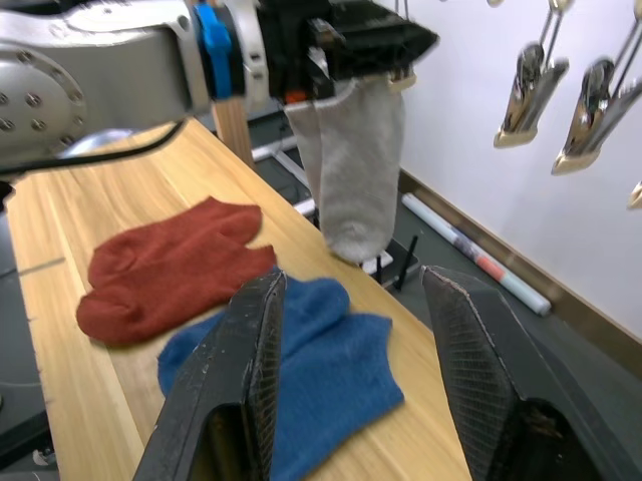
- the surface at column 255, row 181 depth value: 51 centimetres
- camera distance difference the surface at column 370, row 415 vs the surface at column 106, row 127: 9 centimetres
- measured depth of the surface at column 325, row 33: 21 centimetres
